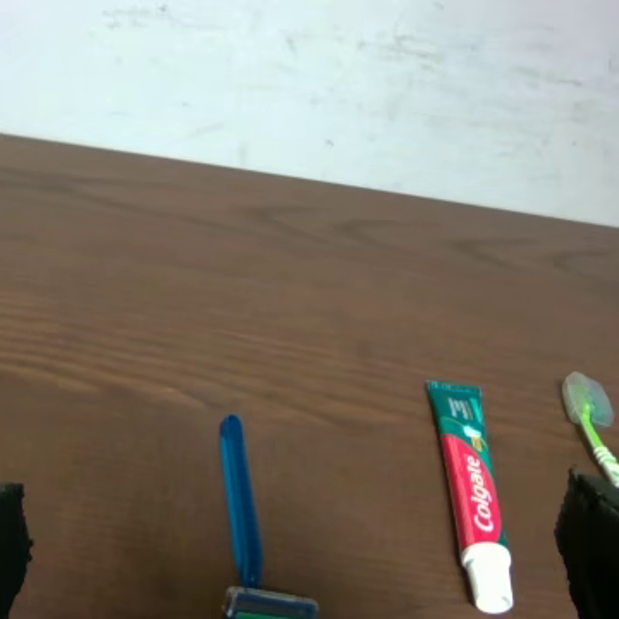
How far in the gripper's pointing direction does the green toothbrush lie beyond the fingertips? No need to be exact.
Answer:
21 centimeters.
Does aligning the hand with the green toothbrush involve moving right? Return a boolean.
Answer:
True
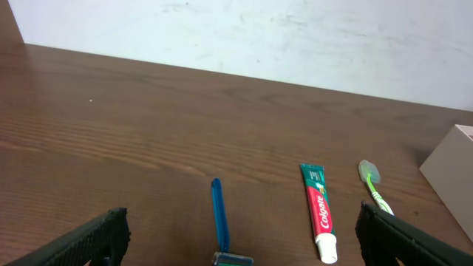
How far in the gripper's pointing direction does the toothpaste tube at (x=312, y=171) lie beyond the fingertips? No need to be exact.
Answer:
21 centimeters.
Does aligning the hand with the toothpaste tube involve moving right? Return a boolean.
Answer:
True
